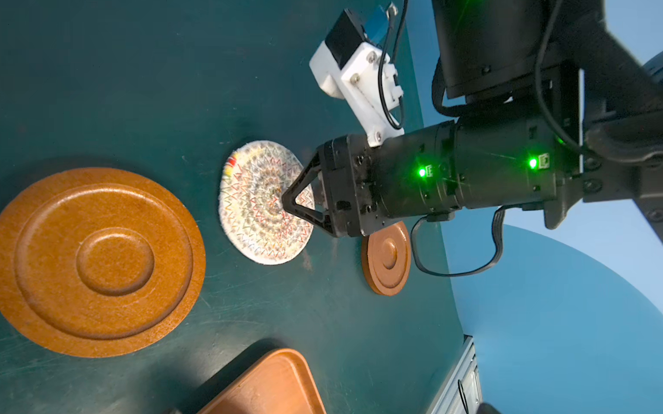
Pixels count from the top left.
How far are the spot at pixel <560, 311> and the spot at pixel <111, 101> from each other (millimetres)?
663

How far are the spot at pixel <233, 41> and the spot at pixel <509, 338> from each other (millimetres)?
647

How far are the spot at pixel <535, 191> and the spot at pixel <554, 115> from each other (millimetres)?
33

